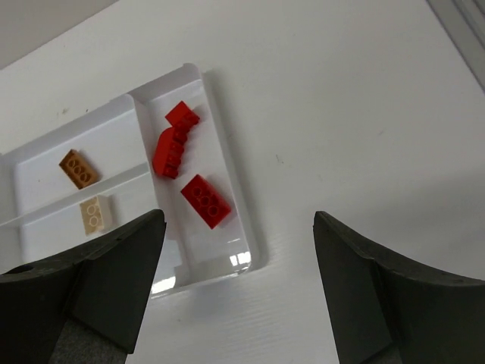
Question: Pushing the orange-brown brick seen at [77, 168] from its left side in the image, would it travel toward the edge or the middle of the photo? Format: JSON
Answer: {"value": "the middle"}

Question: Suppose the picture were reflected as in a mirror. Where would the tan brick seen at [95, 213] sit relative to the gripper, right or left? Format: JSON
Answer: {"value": "right"}

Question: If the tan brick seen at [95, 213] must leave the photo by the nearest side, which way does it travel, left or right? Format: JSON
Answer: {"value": "left"}

